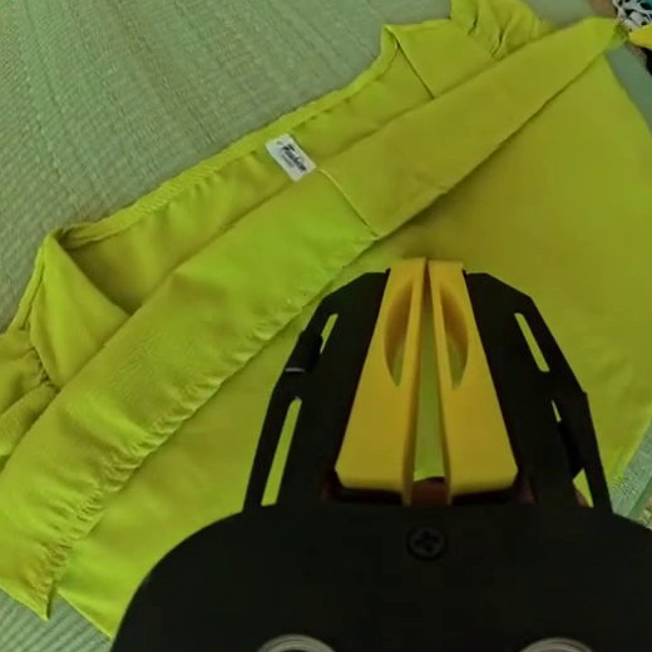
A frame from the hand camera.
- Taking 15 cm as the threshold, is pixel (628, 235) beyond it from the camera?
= yes
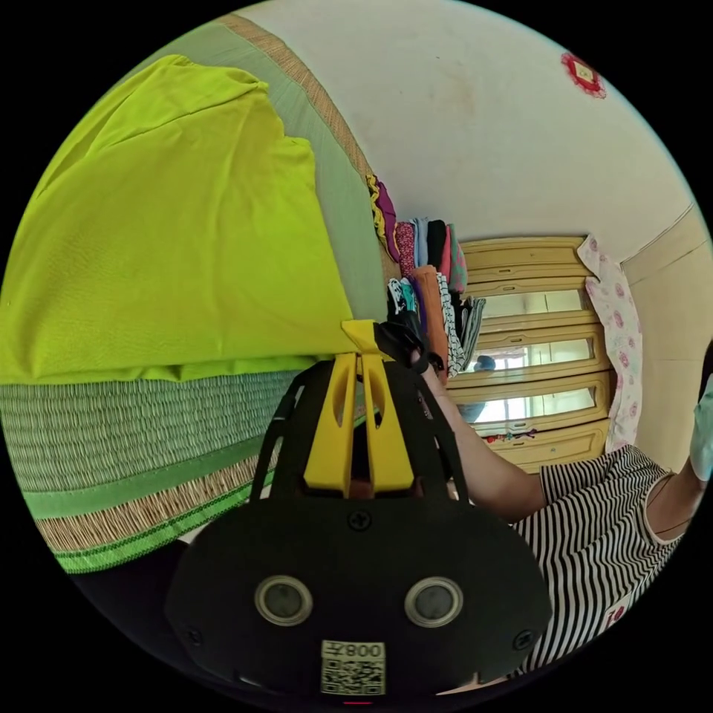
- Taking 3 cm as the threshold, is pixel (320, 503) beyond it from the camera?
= yes
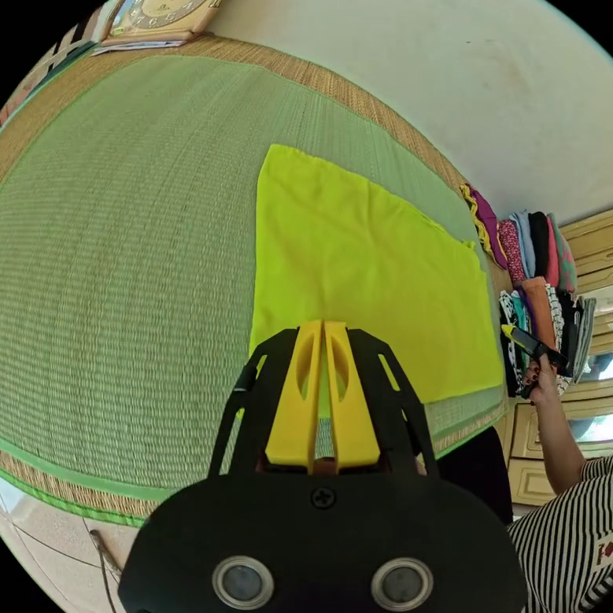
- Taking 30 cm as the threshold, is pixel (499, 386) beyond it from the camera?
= yes
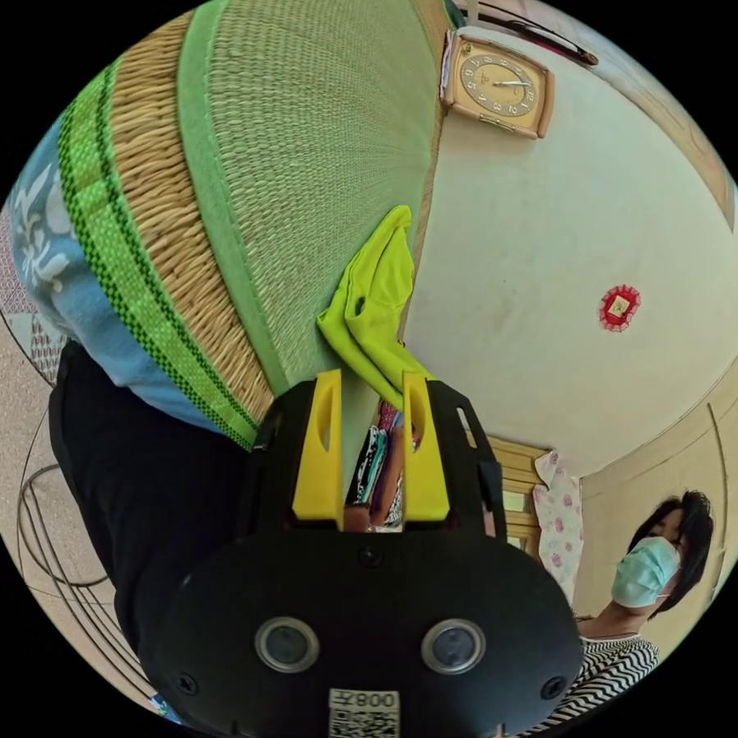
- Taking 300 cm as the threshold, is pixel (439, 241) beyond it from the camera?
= no
